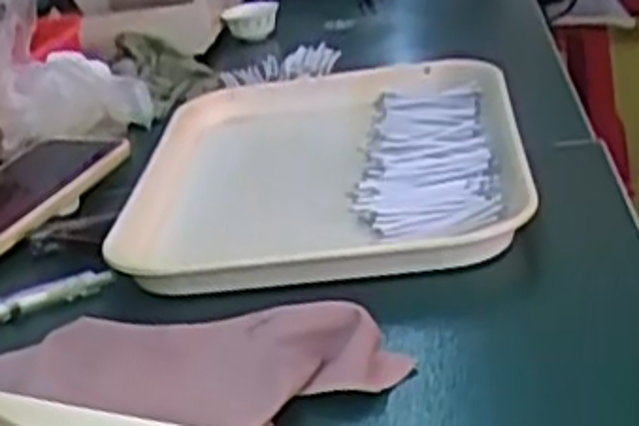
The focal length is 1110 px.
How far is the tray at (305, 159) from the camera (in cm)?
68.0
